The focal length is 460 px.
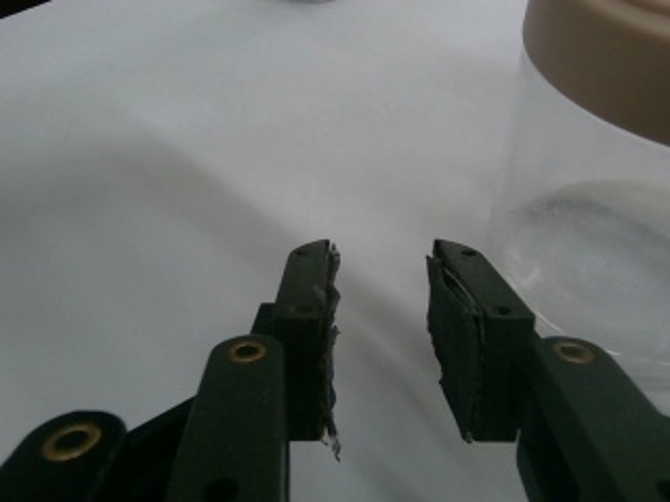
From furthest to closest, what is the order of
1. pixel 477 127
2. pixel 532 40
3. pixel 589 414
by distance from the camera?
pixel 477 127 > pixel 532 40 > pixel 589 414

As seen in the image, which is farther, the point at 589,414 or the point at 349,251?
the point at 349,251

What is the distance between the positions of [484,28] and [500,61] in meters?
0.037

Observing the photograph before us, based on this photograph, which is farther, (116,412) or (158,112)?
(158,112)

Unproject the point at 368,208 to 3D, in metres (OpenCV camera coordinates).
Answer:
(0.013, -0.016, 0.179)

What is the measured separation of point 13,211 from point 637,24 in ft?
0.768

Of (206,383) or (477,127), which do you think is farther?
(477,127)

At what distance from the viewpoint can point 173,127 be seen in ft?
0.757

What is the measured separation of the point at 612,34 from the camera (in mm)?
69

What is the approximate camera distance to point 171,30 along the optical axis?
0.988 ft

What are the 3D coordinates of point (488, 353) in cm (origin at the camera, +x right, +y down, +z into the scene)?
(2.5, 1.7, 7.3)

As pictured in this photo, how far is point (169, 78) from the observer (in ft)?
0.858

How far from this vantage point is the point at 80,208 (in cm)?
20.0

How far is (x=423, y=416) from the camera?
12.7 centimetres

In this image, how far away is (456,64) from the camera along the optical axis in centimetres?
23.5

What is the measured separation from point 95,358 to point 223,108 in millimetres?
139

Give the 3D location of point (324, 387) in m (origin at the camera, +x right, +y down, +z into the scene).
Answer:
(-0.002, 0.023, 0.078)

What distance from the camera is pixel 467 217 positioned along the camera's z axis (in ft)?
0.558

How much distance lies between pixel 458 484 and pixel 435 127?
14.7cm

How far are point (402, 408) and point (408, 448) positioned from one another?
11mm

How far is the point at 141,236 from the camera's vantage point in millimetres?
185

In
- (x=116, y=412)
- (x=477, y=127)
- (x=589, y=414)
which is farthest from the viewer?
(x=477, y=127)

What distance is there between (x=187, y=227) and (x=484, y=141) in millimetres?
129
